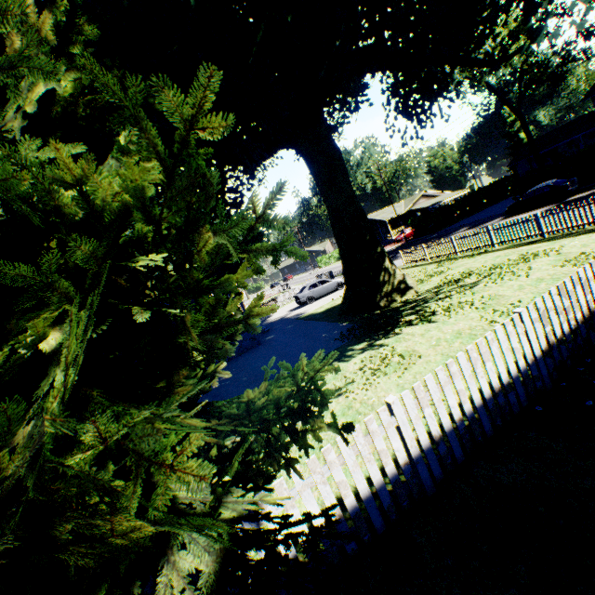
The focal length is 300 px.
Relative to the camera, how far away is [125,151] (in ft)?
5.95

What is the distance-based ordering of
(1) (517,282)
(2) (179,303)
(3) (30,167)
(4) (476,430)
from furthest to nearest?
1. (1) (517,282)
2. (4) (476,430)
3. (2) (179,303)
4. (3) (30,167)

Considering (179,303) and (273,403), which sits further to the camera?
(273,403)

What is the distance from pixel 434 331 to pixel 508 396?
15.7ft

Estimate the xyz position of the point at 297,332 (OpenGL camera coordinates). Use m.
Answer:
(0.03, -2.04, -17.38)

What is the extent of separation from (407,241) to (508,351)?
44639 mm

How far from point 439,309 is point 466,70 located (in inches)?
1169

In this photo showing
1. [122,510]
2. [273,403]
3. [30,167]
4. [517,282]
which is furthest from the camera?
[517,282]

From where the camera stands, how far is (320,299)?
25.9 meters

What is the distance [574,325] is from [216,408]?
6402 mm

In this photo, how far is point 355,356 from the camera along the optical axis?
33.4 feet

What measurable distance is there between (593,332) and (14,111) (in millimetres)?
9001

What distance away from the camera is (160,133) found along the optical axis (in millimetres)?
4184

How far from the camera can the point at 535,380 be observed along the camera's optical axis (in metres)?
5.00

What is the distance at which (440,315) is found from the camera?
1053 cm

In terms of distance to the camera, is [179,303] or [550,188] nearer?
[179,303]

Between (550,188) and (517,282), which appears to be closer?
(517,282)

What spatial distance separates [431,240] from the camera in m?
33.5

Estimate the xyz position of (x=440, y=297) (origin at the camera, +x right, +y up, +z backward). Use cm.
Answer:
(590, -2, -1230)

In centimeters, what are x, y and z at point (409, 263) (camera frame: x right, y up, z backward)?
(898, 272, -2384)

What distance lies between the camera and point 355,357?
10.1 m

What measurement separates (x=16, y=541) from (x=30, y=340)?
1.18 m

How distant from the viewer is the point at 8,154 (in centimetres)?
172
